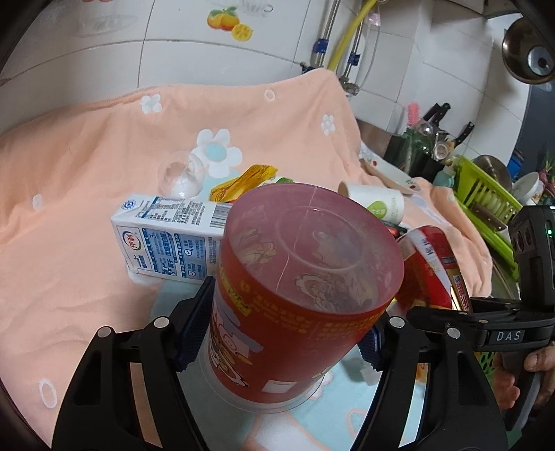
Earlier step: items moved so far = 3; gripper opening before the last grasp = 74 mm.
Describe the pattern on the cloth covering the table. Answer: It has a pattern of white flowers.
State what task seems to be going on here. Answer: A hand-held gripper seems to be picking up or placing a reddish cup-shaped container among the packages on the table.
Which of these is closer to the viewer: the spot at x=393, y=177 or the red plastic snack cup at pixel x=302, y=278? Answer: The red plastic snack cup at pixel x=302, y=278.
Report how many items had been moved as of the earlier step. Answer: 3 items had been moved.
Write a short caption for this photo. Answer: Gripper at a cluttered kitchen table
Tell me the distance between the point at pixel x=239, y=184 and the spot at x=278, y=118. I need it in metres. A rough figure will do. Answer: Around 0.23 meters.
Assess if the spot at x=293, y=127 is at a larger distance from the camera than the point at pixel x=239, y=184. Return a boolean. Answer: True
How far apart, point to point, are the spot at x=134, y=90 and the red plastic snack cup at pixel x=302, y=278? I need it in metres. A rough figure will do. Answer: Around 0.34 meters.
